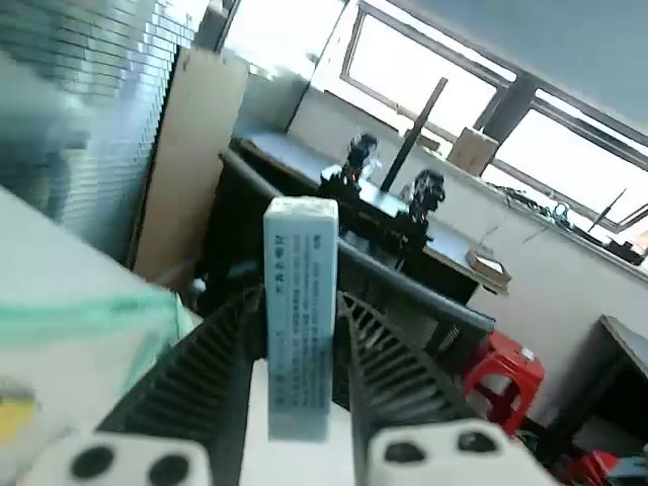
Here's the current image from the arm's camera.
Query: Quick one: depth of the point at x=34, y=44? Reply in plain English.
Result: From the lens, the point at x=34, y=44 is about 77 centimetres away.
Query: Would the point at x=407, y=84 be more than 90 centimetres from the camera in this shot? Return a boolean.
Result: true
Query: If I'm looking through this camera, how far away is the point at x=539, y=198? Reply in plain English.
Result: Seen from the camera, the point at x=539, y=198 lies at a depth of 218 centimetres.
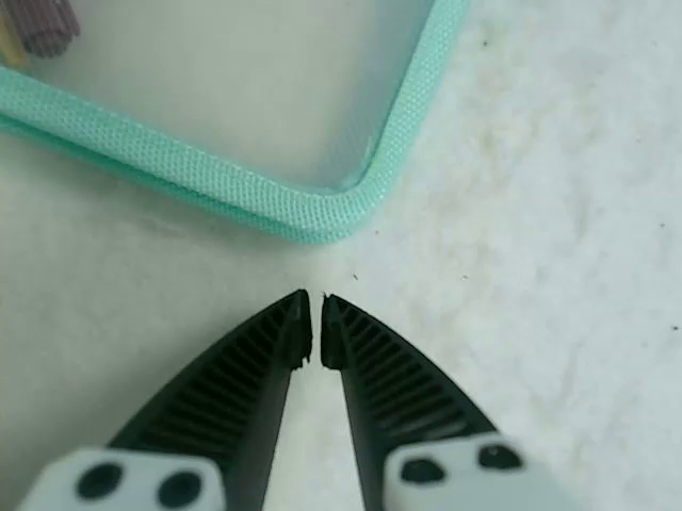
Query: Quick one: depth of the point at x=100, y=86? Reply in plain English.
Result: From the lens, the point at x=100, y=86 is about 16 centimetres away.
Query: Would the point at x=118, y=58 be more than 8 centimetres from the camera in this shot? Return a boolean.
Result: true
Query: If I'm looking through this camera, how far away is the point at x=598, y=126? Reply in plain English.
Result: Seen from the camera, the point at x=598, y=126 lies at a depth of 19 centimetres.
